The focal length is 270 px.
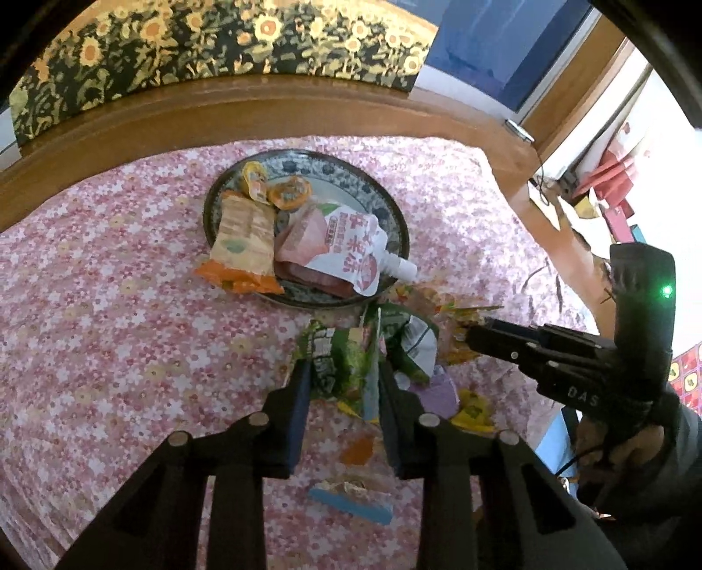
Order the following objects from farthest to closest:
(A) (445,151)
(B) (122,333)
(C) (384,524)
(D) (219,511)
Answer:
(A) (445,151) > (B) (122,333) > (C) (384,524) > (D) (219,511)

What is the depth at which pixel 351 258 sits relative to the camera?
6.86 inches

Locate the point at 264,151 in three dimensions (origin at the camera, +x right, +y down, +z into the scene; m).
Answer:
(-0.072, -0.142, 0.225)

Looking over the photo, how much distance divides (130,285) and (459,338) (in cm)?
24.0

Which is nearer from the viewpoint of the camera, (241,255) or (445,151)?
(241,255)

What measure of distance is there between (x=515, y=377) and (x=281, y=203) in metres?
0.262

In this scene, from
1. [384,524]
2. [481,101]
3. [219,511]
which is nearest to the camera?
[219,511]

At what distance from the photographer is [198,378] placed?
0.462ft

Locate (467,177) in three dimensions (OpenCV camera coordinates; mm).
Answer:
(203, -192, 360)

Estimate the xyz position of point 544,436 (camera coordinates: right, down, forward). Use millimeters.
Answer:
(212, 142, 189)

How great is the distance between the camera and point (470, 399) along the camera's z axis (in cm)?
18.0

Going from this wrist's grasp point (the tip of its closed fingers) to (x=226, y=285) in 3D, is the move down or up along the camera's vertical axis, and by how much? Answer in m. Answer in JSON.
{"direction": "up", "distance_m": 0.043}

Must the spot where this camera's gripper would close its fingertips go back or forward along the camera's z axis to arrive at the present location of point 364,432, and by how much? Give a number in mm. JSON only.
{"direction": "forward", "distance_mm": 27}

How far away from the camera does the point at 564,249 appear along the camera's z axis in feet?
1.508

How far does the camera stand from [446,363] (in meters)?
0.193

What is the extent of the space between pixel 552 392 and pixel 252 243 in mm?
195

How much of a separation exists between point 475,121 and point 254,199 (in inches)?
16.69

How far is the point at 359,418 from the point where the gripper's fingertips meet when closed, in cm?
5.5

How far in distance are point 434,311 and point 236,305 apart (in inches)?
5.48

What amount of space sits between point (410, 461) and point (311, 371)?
0.063 metres

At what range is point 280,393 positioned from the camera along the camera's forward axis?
0.093m

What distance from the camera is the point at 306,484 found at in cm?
13.2

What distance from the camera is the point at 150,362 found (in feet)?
0.440

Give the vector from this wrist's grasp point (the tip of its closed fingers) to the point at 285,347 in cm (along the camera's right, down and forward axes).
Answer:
(-3.4, -0.4, 3.8)

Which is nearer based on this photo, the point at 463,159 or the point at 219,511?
the point at 219,511

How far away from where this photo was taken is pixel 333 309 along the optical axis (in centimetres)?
19.0

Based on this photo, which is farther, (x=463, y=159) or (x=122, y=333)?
(x=463, y=159)
